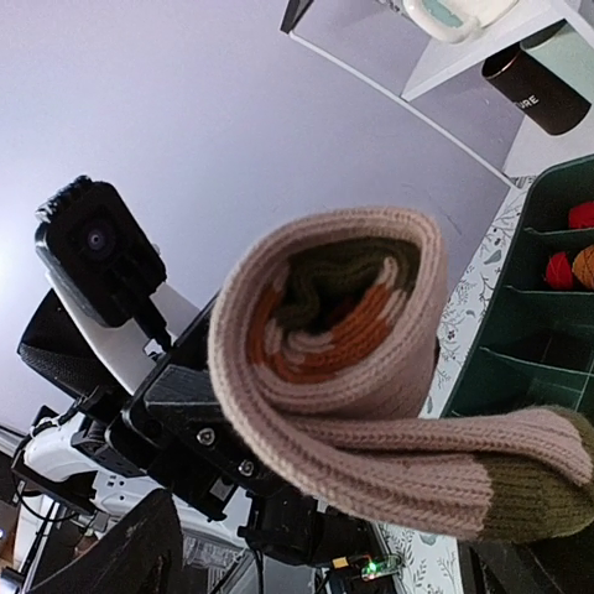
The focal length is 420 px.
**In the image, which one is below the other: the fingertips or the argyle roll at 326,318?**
The fingertips.

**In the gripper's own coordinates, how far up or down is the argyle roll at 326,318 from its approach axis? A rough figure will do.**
Up by 5 centimeters.

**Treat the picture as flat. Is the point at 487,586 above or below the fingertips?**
Below.

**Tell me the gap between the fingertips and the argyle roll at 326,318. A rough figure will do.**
5 centimeters.

